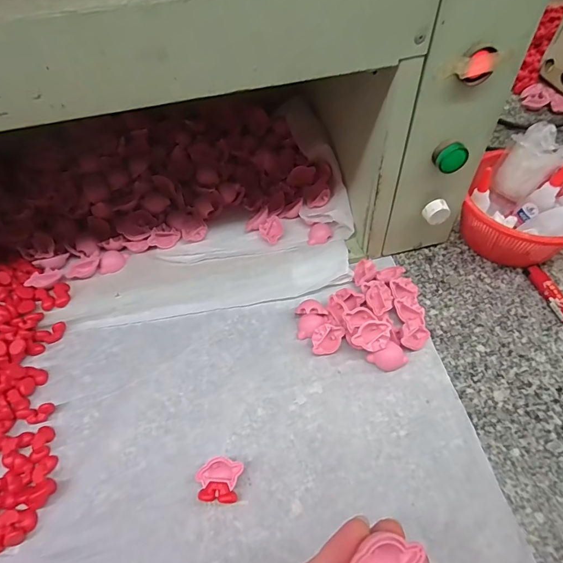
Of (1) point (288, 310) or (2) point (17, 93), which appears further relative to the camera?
(1) point (288, 310)

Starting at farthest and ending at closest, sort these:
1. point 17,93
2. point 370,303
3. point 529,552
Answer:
1. point 370,303
2. point 529,552
3. point 17,93

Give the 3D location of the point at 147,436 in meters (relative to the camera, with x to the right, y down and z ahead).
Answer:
(-0.123, 0.143, 0.357)

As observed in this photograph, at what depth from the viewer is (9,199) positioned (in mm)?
516

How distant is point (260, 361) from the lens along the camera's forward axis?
1.293ft

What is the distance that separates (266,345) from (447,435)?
18.8 cm

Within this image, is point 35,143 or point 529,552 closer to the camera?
point 529,552

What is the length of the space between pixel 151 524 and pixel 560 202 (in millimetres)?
525

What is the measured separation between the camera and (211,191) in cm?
49.4

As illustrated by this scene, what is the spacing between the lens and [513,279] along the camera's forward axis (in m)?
0.446

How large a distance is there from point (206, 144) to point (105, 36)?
0.302 m

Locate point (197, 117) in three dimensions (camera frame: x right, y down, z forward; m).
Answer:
(-0.120, -0.234, 0.554)

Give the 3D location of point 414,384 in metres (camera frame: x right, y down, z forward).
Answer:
(0.129, 0.100, 0.376)

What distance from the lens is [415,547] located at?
18.6cm

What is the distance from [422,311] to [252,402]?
198mm

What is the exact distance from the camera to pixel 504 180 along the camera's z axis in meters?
0.457

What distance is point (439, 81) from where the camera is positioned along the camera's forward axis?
0.989ft

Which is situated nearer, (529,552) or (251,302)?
(529,552)

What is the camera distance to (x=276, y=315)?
0.429m

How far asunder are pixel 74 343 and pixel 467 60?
0.447 meters

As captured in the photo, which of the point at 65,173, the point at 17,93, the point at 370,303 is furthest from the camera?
the point at 65,173

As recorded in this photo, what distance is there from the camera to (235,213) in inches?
19.70

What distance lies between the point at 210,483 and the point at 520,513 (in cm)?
24.9
